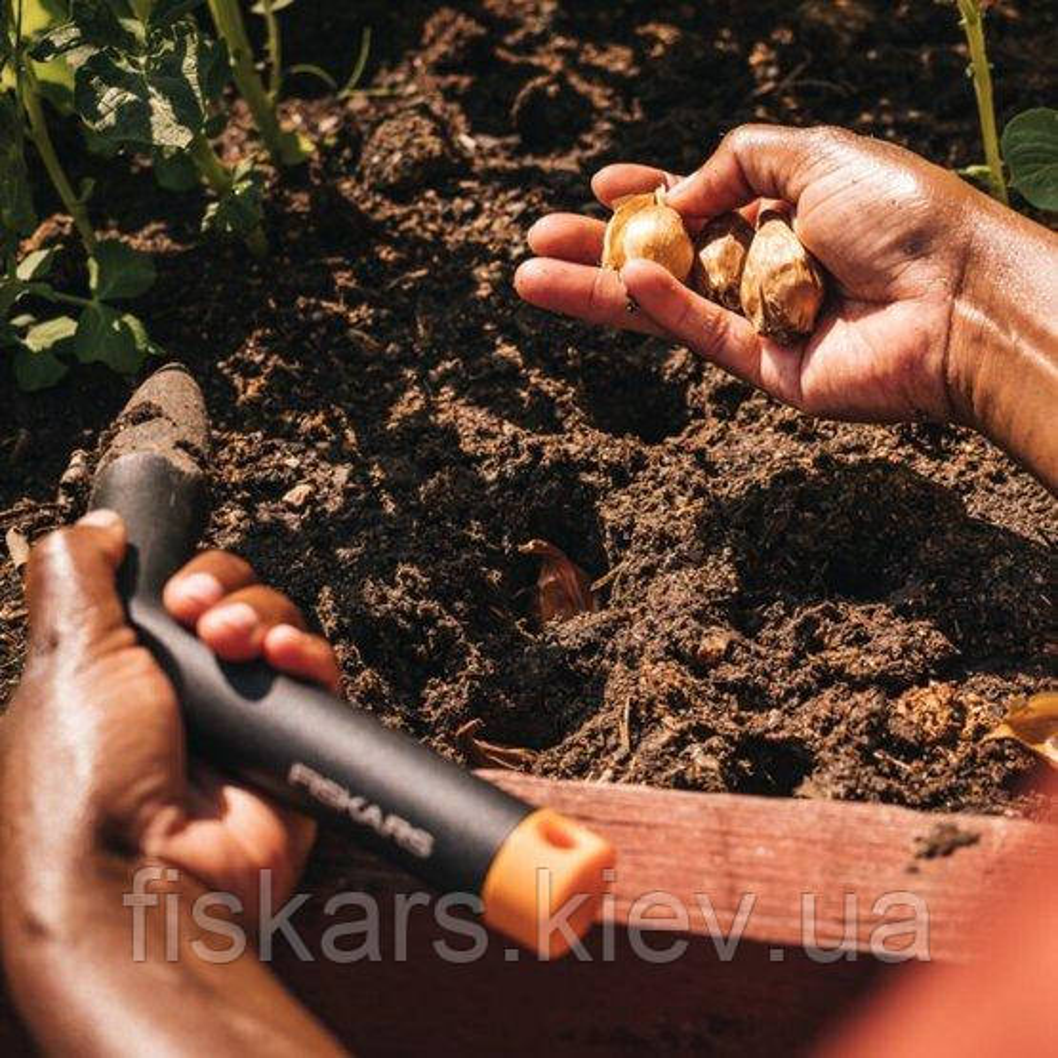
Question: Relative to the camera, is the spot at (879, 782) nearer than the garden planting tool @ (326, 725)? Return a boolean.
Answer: False

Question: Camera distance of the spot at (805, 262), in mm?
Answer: Its depth is about 690 millimetres.

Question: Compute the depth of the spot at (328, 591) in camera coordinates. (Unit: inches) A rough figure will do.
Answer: Close to 27 inches.

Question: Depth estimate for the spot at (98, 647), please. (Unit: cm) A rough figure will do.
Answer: It's 53 centimetres away.

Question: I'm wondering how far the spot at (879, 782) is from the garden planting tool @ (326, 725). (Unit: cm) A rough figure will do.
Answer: The distance is about 19 centimetres.

